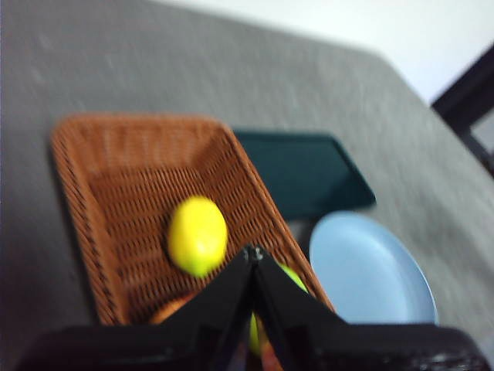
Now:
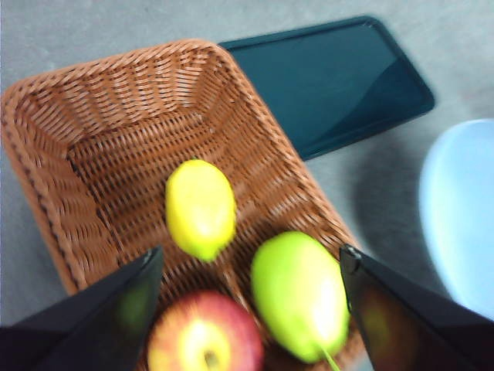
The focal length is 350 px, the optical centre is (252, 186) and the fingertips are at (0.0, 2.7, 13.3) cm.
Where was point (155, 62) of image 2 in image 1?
[176, 128]
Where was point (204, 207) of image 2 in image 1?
[205, 231]
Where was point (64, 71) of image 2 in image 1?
[109, 120]
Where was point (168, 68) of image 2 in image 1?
[184, 134]
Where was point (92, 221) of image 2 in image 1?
[104, 232]
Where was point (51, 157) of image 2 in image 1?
[84, 178]
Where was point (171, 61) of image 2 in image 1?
[188, 130]
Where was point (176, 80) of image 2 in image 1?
[187, 144]
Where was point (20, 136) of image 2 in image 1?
[71, 156]
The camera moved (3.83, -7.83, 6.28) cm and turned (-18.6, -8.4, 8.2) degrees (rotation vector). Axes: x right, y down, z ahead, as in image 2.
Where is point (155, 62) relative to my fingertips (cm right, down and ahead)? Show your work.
In image 1: (176, 128)
Lens distortion: small
Corrected for the turn = (176, 128) rotated by (18.6, 8.4, -8.2) degrees = (207, 13)
Parallax in x = 207 − 155 = 52 px
Pixels from centre = 207 − 252 = -45 px
Depth = (focal length × move right − pixels from centre × move ahead) / parallax = (350 × 3.83 − (-45) × 6.28) / 52 = (1340.5 − (-282.6)) / 52 = 1623.1 / 52 = 31.2 cm
Right of the camera ≈ -8.6 cm
Down from the camera ≈ -10.9 cm
Offset = (right, down, depth) − fingertips = (-8.6, -10.9, 31.2) − (0.0, 2.7, 13.3) = (-8.6, -13.6, 17.9) cm
Is that point where the fingertips would close? no
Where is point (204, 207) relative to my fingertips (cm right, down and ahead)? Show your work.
In image 1: (205, 231)
Lens distortion: small
Corrected for the turn = (205, 231) rotated by (18.6, 8.4, -8.2) degrees = (255, 119)
Parallax in y = 119 − 207 = -88 px
Pixels from centre = 119 − 186 = -67 px
Depth = (focal length × move down − pixels from centre × move ahead) / parallax = (350 × (-7.83) − (-67) × 6.28) / (-88) = (-2740.5 − (-420.76)) / (-88) = -2319.74 / (-88) = 26.4 cm
Right of the camera = (x − centre x) × depth / focal length = (204 − 252) × 26.4 / 350 = -3.6 cm
Down from the camera = (y − centre y) × depth / focal length = (207 − 186) × 26.4 / 350 = 1.6 cm
Offset = (right, down, depth) − fingertips = (-3.6, 1.6, 26.4) − (0.0, 2.7, 13.3) = (-3.6, -1.1, 13.1) cm
Is that point where the fingertips would close? no
